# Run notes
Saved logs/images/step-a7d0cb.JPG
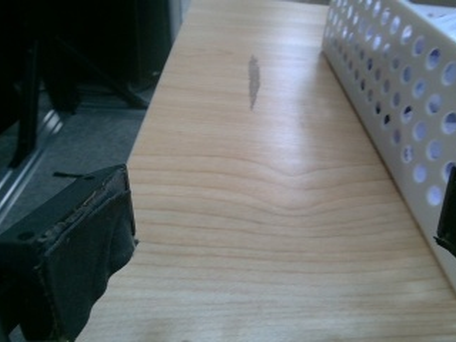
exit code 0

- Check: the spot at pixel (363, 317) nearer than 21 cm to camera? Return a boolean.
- True
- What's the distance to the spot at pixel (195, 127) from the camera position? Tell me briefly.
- I'd estimate 20 cm.
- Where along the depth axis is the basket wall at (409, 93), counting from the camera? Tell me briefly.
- Around 16 cm.
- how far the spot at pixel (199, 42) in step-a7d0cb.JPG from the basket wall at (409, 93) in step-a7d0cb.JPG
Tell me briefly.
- 21 cm or so.
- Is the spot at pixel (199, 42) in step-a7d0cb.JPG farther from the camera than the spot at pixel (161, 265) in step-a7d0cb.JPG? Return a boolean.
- True
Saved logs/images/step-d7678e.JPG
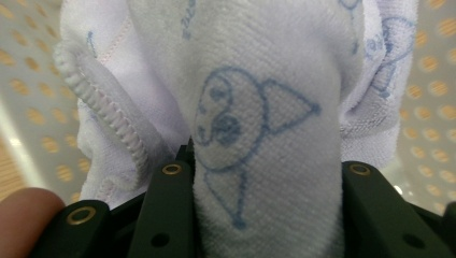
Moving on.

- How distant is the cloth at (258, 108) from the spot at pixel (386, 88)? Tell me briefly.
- About 7 cm apart.
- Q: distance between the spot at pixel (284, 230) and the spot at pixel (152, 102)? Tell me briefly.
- About 7 cm.
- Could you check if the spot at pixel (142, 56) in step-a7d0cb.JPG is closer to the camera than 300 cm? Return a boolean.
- True
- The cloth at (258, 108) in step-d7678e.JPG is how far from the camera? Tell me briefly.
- About 6 cm.
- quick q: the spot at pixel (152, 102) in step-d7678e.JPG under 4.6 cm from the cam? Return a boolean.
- False
